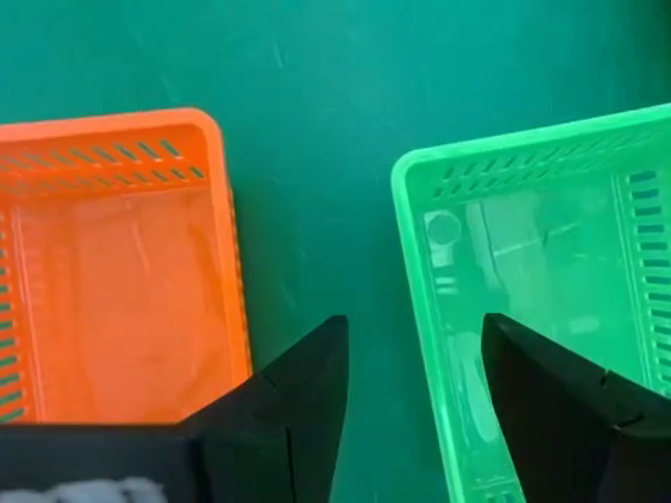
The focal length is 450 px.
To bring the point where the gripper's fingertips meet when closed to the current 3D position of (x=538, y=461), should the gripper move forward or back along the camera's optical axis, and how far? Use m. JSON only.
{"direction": "back", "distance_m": 0.032}

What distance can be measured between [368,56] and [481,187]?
0.070 m

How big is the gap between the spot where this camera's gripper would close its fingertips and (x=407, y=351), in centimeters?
8.0

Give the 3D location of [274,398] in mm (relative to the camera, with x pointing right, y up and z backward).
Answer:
(-9, -21, -66)

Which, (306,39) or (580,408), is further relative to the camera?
(306,39)

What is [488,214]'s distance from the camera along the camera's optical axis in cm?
18.2

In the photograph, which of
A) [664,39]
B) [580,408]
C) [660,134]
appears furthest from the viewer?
[664,39]

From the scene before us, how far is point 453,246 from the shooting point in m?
0.182

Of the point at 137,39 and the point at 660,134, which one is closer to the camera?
the point at 660,134

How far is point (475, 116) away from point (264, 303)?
0.114m

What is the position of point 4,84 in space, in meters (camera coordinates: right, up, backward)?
(-0.128, 0.065, -0.186)

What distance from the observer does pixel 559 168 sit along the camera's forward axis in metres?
0.159

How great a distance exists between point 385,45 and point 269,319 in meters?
0.120

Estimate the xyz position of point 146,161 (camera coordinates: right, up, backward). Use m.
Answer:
(-0.060, 0.029, -0.149)

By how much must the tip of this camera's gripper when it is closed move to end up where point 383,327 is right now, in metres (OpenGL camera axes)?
(0.001, -0.012, -0.076)

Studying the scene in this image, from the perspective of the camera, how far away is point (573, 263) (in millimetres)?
181

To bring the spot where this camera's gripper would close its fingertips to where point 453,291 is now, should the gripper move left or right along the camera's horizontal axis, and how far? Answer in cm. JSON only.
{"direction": "right", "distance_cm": 2.9}

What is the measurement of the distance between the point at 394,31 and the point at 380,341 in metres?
0.126

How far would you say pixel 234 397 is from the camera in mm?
67

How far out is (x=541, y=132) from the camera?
0.396ft

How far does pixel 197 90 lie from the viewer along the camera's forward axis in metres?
0.184

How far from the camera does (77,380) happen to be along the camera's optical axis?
0.610 ft

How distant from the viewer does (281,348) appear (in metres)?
0.186

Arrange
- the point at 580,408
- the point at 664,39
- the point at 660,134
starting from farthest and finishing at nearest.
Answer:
1. the point at 664,39
2. the point at 660,134
3. the point at 580,408

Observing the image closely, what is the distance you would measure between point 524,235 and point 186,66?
0.152 meters

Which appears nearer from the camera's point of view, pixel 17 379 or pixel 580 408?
pixel 580 408

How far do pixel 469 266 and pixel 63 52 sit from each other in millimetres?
181
